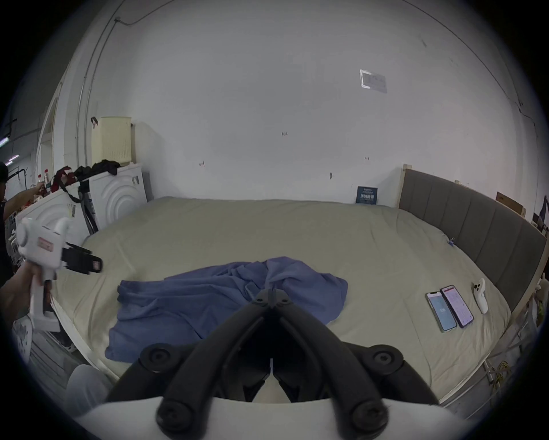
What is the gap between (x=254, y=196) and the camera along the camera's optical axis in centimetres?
119.5

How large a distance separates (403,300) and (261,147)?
3.697ft

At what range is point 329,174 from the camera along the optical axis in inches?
42.68

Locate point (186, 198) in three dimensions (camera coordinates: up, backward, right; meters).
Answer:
(0.167, -1.136, -0.689)

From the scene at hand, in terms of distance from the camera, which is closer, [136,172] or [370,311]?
[370,311]

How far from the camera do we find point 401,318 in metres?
0.264

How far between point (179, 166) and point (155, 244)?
0.881 m

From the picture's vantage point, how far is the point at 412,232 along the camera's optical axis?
61.3 centimetres

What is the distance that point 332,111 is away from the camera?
0.909 metres

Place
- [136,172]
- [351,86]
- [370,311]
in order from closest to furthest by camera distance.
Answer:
1. [370,311]
2. [351,86]
3. [136,172]

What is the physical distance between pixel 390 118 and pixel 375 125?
0.154 m

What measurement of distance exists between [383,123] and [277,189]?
37.92 inches

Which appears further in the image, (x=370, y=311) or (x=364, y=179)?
(x=364, y=179)

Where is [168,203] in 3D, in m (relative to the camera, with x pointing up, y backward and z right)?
(0.124, -1.021, -0.776)

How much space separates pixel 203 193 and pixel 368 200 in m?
1.308

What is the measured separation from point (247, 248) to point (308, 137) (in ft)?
2.826

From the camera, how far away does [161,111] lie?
3.181ft

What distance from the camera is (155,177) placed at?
121.0 cm

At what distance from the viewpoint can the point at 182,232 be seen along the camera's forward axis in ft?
2.092

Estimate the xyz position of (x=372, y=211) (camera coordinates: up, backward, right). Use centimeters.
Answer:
(5.4, -90.1, 61.4)

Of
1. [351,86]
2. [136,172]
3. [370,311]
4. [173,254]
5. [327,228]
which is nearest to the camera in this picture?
[370,311]

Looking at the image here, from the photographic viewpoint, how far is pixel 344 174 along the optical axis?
106.9cm

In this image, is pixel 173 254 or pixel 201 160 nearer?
pixel 173 254
